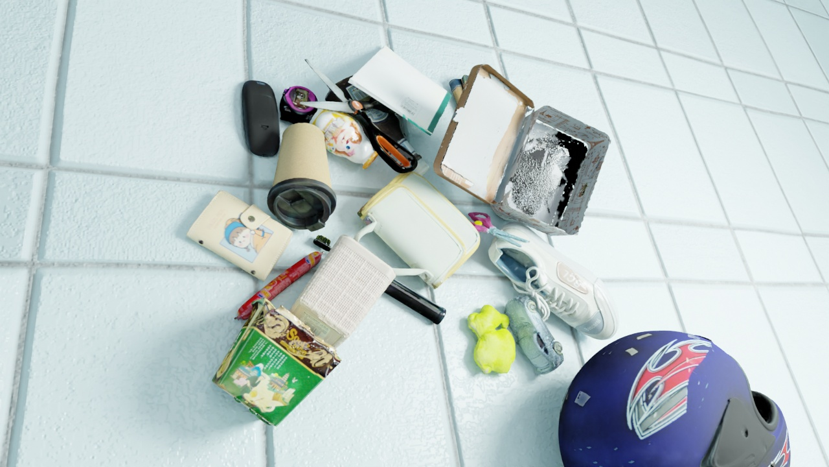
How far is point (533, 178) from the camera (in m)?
0.989
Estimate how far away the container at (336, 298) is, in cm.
76.6
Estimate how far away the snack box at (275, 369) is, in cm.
68.0
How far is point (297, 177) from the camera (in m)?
0.781
